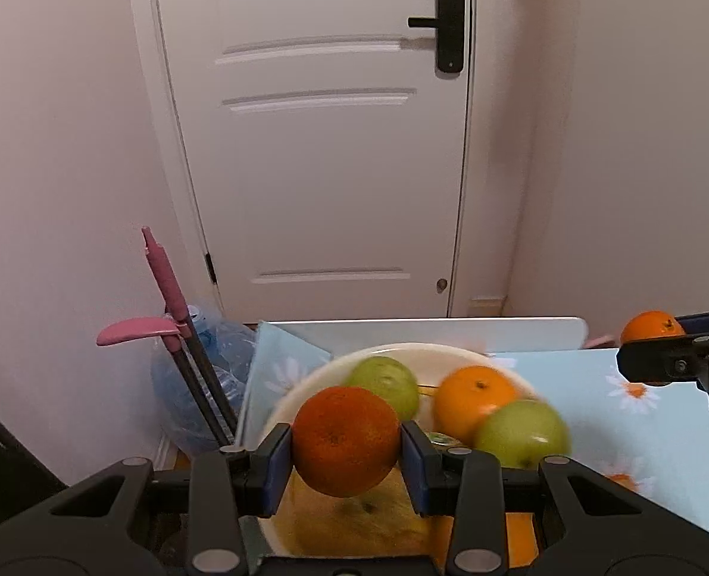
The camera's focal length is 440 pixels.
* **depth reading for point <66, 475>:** 25.2 in.
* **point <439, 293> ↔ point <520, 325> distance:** 44.1 in.
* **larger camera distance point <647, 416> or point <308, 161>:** Point <308, 161>.
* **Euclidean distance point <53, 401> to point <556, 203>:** 46.3 in.
